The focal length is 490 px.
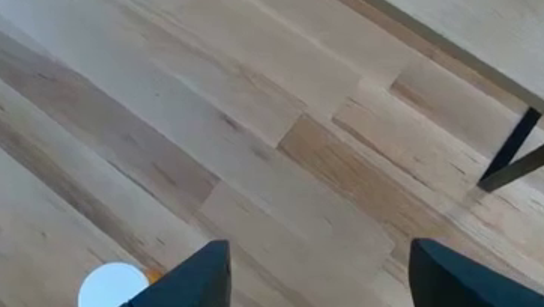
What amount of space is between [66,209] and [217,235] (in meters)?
0.121

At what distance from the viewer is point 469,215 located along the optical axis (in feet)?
1.173

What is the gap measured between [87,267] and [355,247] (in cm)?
20.3

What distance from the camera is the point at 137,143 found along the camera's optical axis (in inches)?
15.38

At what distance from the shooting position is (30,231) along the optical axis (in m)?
0.379

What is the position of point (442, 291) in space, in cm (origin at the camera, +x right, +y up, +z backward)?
(3.1, -2.5, -8.7)

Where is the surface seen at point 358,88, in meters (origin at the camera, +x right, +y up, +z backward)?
(0.069, 0.052, -0.389)

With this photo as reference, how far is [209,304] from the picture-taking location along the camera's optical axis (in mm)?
81

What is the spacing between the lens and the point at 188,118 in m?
0.393

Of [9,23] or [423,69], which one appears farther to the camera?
[9,23]

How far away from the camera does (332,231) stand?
1.185 ft

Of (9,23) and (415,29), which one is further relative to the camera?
(9,23)

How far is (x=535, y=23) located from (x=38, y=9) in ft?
1.281

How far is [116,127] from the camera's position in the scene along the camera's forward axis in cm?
39.6

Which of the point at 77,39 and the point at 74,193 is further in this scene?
the point at 77,39

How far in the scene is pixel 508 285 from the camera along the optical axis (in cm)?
7.8

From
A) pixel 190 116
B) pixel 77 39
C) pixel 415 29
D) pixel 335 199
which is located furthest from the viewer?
pixel 77 39

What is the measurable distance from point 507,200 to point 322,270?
0.148 metres

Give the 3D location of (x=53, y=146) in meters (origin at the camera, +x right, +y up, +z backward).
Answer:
(-0.177, 0.005, -0.397)

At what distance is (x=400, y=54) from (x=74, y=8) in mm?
281

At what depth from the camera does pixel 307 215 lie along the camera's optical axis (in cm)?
36.5

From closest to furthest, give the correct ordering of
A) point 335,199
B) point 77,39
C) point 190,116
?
point 335,199 → point 190,116 → point 77,39

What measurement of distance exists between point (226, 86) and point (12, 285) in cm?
22.5
